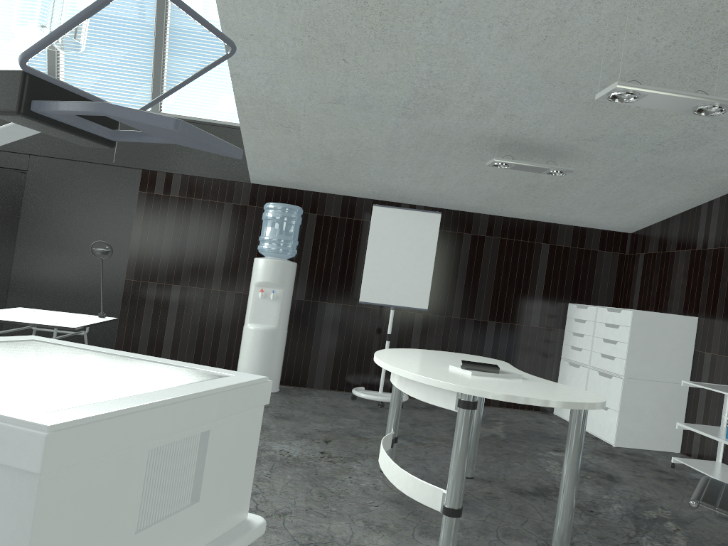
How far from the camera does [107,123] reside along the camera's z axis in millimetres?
1065

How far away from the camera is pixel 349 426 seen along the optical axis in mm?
4933

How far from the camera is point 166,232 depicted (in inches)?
245

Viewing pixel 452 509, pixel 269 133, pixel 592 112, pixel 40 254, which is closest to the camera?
pixel 452 509

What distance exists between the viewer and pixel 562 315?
6.63 m

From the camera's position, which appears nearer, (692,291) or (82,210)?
(692,291)

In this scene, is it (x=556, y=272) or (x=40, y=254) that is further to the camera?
(x=556, y=272)

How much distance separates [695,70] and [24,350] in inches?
141

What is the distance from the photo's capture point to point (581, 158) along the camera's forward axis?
15.9ft

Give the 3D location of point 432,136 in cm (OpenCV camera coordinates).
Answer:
(51, -102, 472)

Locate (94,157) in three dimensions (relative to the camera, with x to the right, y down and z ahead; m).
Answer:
(-2.65, -1.13, 6.19)

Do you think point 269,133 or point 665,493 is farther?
point 269,133

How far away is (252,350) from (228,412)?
4.95 metres

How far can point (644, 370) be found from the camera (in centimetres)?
532

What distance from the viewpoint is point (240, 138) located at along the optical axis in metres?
6.34

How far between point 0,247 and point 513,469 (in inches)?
203

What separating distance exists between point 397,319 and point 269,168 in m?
2.00

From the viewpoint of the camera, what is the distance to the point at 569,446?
109 inches

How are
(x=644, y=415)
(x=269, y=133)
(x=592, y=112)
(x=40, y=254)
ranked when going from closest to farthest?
1. (x=592, y=112)
2. (x=269, y=133)
3. (x=644, y=415)
4. (x=40, y=254)

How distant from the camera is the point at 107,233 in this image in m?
6.20

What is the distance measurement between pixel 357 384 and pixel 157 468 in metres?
5.63

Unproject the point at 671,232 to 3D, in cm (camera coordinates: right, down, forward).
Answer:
(291, -39, 597)

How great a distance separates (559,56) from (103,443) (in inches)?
132
